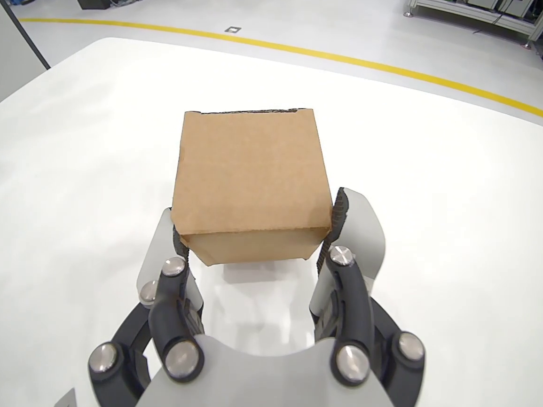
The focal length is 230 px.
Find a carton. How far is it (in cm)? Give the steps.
Position in the image: (251, 174)
Edges: (174, 189), (328, 185)
Size in pixels = √((328 − 174)² + (189 − 185)²) = 154 px
Real size ≈ 8.3 cm
Distance from the camera = focal length × real size ÷ size in pixels = 230 × 8.3 ÷ 154 = 12.4 cm
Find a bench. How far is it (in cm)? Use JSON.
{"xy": [75, 155], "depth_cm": 29.5}
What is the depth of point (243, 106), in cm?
33.4
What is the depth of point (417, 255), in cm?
20.4
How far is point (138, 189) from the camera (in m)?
0.262
